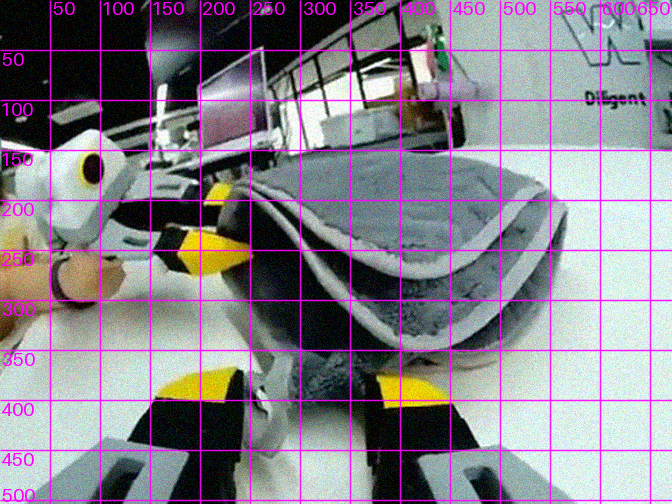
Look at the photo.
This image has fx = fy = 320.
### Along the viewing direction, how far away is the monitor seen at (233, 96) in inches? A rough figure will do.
31 inches

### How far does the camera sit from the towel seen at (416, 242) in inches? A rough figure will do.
5 inches

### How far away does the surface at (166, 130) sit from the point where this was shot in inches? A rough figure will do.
227 inches

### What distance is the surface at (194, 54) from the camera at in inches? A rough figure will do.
28 inches

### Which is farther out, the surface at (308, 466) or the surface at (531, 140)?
The surface at (531, 140)

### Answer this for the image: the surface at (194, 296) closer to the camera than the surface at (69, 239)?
No

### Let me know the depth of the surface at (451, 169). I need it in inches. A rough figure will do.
7 inches

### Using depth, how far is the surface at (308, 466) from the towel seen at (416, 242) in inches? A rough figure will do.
4 inches

